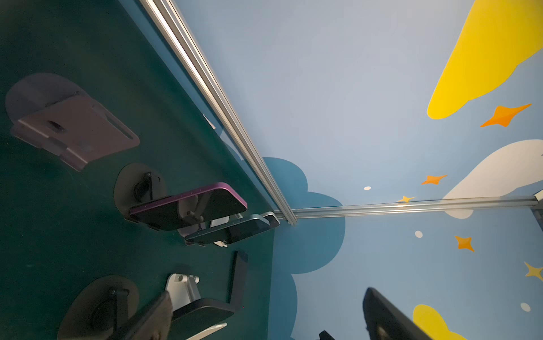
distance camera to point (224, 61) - 14.1 inches
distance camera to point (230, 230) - 13.4 inches
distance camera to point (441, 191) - 26.6 inches
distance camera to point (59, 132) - 7.1 inches
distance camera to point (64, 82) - 8.6 inches
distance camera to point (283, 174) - 26.6 inches
